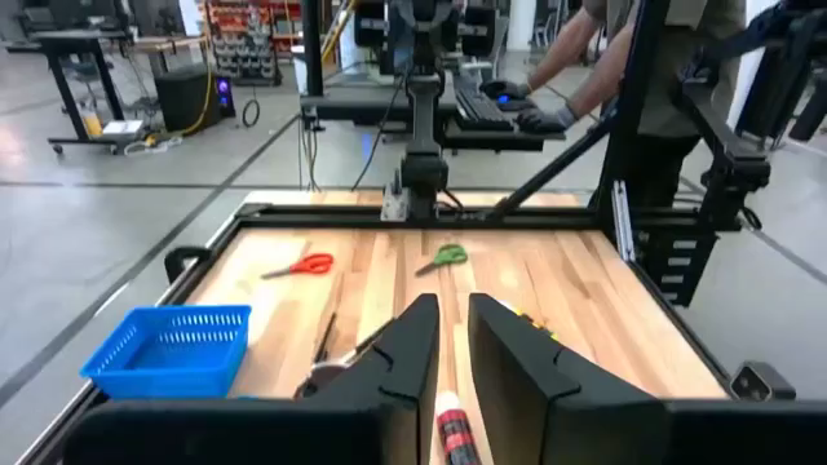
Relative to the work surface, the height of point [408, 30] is 0.364 m.
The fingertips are 0.340 m off the work surface.
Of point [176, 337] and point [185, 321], point [185, 321] is higher.
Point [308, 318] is 0.000 m above the work surface.
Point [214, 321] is 0.041 m above the work surface.
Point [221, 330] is 0.026 m above the work surface.
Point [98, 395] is 0.021 m above the work surface.
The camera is 0.413 m above the work surface.
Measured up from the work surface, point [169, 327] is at 0.033 m.
